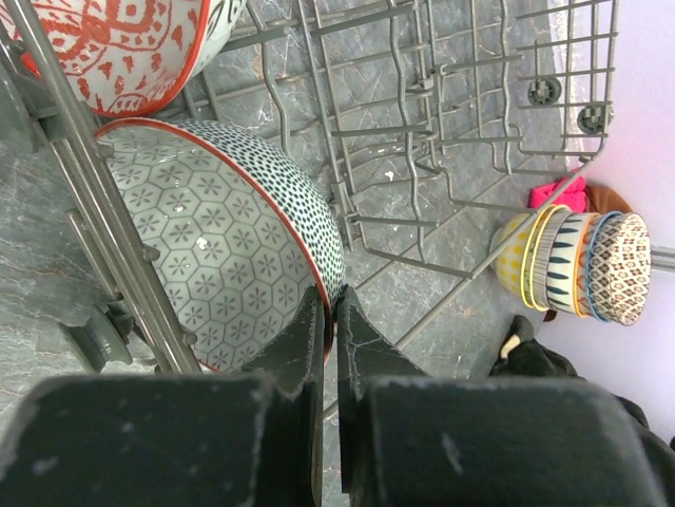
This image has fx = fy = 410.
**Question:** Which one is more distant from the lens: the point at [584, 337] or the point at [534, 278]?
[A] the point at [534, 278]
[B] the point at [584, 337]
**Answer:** B

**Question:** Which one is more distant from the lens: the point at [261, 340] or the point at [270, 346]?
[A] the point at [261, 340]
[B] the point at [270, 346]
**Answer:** A

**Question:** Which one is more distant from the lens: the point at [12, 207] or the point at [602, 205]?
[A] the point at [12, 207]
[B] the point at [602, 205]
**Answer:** B

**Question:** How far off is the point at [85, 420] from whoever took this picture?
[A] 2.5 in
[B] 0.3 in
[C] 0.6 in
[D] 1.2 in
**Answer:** D

